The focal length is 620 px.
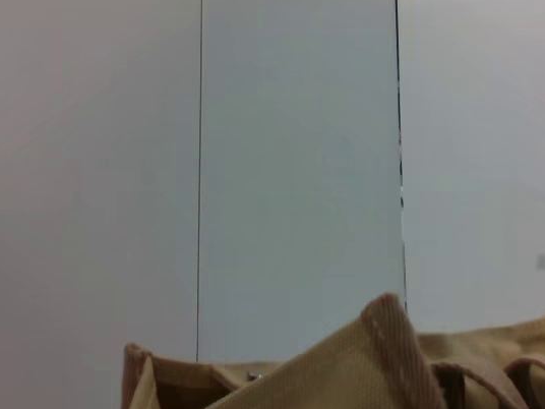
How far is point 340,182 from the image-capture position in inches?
35.60

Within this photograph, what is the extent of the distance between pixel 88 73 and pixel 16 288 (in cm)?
20.9

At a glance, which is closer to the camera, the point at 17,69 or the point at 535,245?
the point at 17,69

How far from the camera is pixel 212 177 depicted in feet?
2.27

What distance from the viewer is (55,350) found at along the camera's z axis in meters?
0.51

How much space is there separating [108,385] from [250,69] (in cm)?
41.1

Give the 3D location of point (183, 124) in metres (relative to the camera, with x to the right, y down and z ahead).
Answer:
(-0.096, -0.086, 0.665)

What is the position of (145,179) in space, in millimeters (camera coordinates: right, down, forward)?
(-126, -25, 613)

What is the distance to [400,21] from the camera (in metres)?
1.07

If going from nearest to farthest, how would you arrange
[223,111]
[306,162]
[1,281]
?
[1,281] < [223,111] < [306,162]

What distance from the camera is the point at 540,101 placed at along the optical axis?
3.015 ft

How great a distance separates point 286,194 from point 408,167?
1.033 ft

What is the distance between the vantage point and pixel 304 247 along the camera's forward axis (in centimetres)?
81.5

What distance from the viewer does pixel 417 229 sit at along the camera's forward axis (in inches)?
39.66

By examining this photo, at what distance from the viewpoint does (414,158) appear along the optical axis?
3.370ft

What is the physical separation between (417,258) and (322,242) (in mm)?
223

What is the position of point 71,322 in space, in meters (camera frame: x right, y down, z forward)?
(-0.172, 0.101, 0.527)

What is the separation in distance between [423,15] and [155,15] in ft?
1.81

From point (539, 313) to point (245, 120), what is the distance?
1.626 ft

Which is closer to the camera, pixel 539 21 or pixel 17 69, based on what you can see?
pixel 17 69

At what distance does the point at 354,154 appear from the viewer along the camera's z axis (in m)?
0.94

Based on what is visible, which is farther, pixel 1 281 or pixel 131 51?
pixel 131 51

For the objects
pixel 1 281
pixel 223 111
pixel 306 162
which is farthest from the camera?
pixel 306 162
